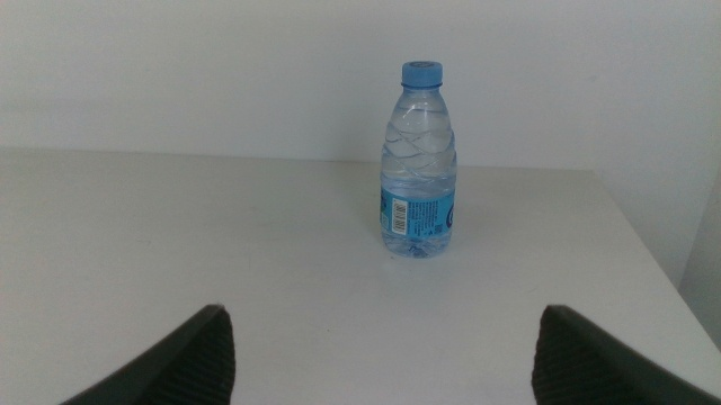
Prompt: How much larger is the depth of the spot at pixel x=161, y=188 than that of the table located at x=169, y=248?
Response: About 120 millimetres.

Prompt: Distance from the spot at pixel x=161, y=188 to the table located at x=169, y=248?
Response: About 144 millimetres, straight-line.

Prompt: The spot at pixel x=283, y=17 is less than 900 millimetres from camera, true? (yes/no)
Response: yes

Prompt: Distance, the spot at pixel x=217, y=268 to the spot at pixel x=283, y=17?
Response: My estimate is 305 millimetres.

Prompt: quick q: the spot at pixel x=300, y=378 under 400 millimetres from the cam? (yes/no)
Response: yes

